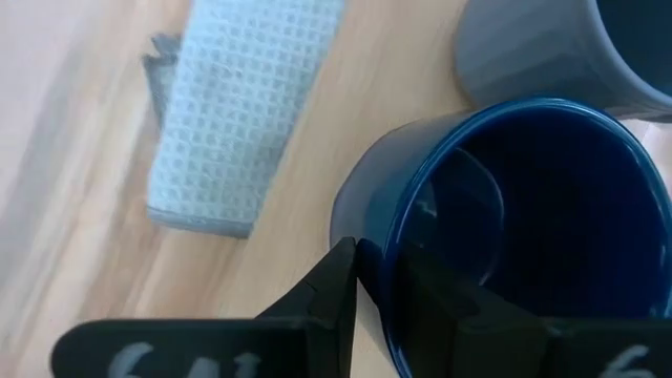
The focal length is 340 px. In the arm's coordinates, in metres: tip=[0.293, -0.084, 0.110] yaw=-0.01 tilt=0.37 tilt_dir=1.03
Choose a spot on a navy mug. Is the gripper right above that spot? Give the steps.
Navy mug: at (517, 187)
Spot straight below the gripper: (370, 251)
Offset right in the image: about 0.078 m
Offset up in the image: about 0.019 m
Image right, in the arm's axes = (cos(yaw), sin(yaw)) = (cos(-0.01), sin(-0.01)) = (1.000, -0.010)
Image up, in the arm's axes = (-sin(yaw), cos(yaw)) = (0.010, 1.000)
Move = offset right * image right + offset up * image up = 0.078 * (1.000, -0.010) + 0.019 * (0.010, 1.000) = (0.078, 0.018) m
New position = tip + move = (0.293, -0.084) + (0.078, 0.018) = (0.371, -0.066) m
Distance to move = sqrt(0.078^2 + 0.018^2) = 0.080 m
Lined up (within 0.02 m)? 0.080 >= 0.02, so no
